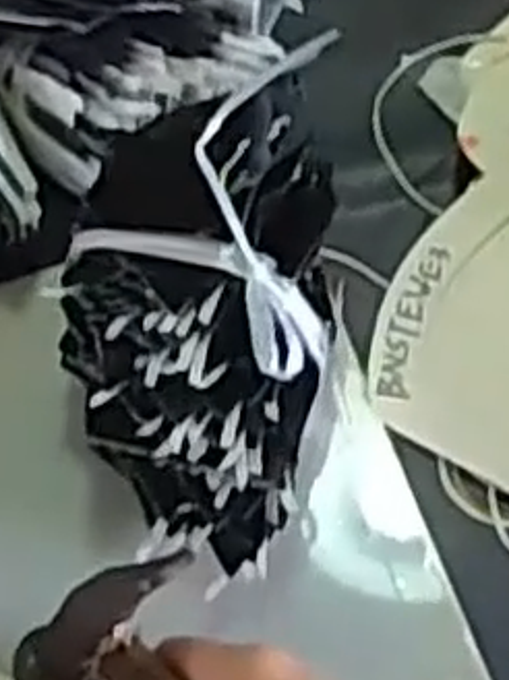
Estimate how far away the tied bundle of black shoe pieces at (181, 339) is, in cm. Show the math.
Opposite edges: (227, 95), (224, 579)
Real size ~ 17.3 cm
Size in pixels = sqrt((227 - 224)**2 + (579 - 95)**2) = 484 px
Focal length ~ 1400 px
Depth = focal length * real size / size in pixels = 1400 * 17.3 / 484 = 50.0 cm
